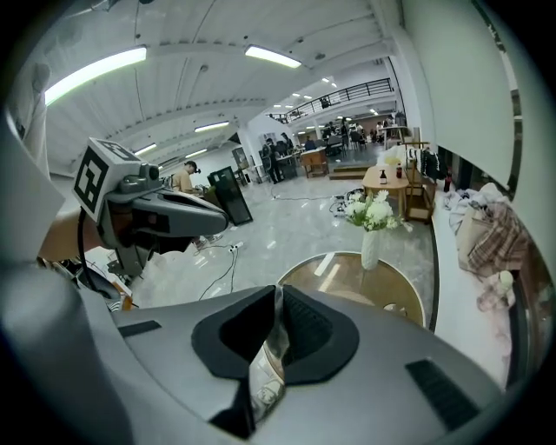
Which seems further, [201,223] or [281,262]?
[281,262]

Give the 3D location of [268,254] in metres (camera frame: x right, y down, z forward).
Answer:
(-0.145, 0.395, 1.502)

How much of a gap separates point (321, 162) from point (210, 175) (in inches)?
107.59

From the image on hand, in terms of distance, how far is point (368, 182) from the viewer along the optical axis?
4.088 ft

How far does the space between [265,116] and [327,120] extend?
7.896 ft

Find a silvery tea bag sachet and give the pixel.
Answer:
(266, 373)

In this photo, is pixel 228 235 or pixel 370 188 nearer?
pixel 370 188

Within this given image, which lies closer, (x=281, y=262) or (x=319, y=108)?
(x=281, y=262)

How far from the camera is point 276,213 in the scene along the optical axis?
2.349 m

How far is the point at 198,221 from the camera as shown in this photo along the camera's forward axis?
12.7cm

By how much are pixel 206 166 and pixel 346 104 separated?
6085 millimetres

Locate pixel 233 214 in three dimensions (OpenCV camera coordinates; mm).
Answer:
(-864, -114, 2323)

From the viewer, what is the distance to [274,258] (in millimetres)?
1406

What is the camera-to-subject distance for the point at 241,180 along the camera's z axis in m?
5.154

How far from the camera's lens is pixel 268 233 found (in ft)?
6.170

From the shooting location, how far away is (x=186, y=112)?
7.053ft

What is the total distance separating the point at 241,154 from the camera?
4885 mm

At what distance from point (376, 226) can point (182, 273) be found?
232.2 cm
